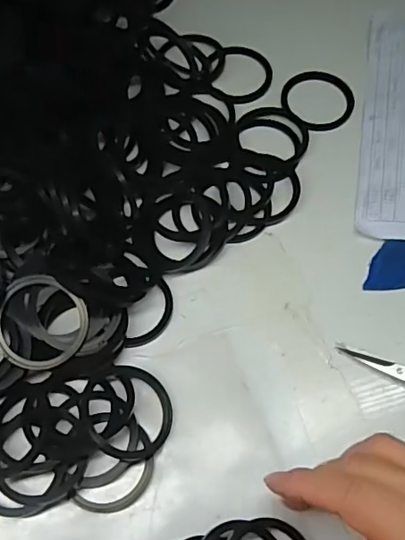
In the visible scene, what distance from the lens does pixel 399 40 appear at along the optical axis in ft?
1.454

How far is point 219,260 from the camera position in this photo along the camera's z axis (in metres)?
0.367

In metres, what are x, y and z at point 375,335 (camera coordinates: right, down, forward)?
(0.112, 0.043, 0.339)

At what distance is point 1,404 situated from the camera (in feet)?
1.000

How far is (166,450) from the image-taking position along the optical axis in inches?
12.00

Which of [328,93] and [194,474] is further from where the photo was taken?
[328,93]

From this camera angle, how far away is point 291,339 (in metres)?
0.338

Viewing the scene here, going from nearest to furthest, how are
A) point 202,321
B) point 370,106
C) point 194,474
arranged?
1. point 194,474
2. point 202,321
3. point 370,106

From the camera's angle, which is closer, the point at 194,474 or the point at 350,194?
the point at 194,474

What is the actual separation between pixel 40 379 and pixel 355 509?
194mm

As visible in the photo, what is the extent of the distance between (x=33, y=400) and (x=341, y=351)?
194 millimetres

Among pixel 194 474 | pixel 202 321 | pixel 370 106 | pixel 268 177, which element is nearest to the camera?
pixel 194 474

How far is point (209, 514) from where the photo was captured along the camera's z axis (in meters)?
0.287

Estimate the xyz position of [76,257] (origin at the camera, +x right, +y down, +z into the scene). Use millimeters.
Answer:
(-78, -7, 327)

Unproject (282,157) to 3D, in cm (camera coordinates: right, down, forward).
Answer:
(5.9, -8.0, 39.4)

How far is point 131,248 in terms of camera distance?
1.175ft

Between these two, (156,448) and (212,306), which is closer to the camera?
(156,448)

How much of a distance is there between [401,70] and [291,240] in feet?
0.578

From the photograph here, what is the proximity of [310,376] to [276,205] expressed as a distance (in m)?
0.126

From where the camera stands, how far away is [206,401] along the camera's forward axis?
0.318 meters

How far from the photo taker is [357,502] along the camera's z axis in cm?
21.8

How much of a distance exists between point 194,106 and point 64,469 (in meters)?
0.274

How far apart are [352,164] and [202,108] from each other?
0.392 feet
